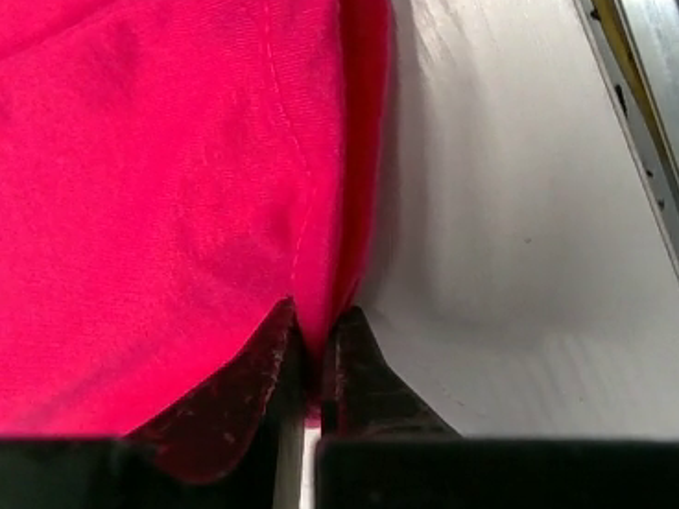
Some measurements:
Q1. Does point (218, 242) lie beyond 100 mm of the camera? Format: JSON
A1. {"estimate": true}

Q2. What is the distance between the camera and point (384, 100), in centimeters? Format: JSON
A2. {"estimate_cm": 13.4}

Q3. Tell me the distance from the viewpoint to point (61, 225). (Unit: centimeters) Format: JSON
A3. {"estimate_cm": 16.7}

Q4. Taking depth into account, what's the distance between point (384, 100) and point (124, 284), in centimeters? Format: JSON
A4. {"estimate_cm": 7.5}

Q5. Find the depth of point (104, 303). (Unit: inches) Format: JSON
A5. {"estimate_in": 6.7}

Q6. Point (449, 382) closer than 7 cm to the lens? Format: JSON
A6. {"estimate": false}

